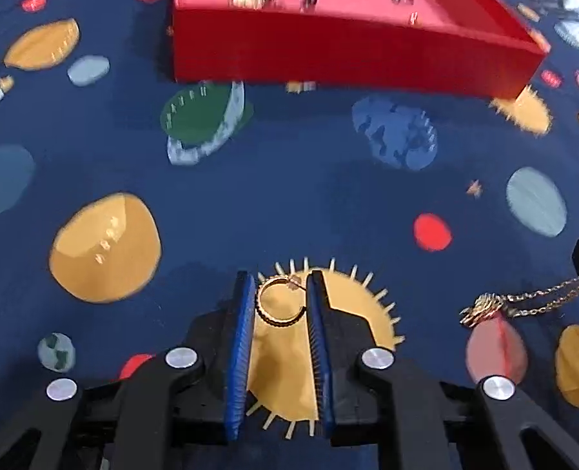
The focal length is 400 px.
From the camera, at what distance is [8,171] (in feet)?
0.50

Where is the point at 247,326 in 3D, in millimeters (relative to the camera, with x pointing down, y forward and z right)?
(23, 99, -10)

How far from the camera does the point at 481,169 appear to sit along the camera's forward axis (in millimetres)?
209

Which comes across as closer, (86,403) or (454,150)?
(86,403)

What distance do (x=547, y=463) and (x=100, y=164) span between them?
18.8 cm

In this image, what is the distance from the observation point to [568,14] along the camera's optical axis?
45.3cm

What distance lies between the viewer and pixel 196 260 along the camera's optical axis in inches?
6.02

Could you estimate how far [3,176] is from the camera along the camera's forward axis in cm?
14.9

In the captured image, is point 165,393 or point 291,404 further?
point 291,404

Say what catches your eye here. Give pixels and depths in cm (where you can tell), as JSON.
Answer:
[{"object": "chain", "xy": [533, 298]}, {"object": "red tray", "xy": [343, 54], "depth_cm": 19.5}, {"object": "planet-print bedspread", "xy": [124, 173], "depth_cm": 16.4}, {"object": "gold hoop earring", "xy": [278, 303]}]

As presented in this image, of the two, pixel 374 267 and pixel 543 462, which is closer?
pixel 543 462

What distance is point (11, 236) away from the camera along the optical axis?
0.14 meters

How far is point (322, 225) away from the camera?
0.17 m

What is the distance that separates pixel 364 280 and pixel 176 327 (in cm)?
7.8

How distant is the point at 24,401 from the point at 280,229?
0.12 m

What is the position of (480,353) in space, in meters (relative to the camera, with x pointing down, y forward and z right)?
(0.055, 0.157, 0.084)

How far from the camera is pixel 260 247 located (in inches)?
6.35

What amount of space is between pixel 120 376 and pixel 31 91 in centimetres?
16.1
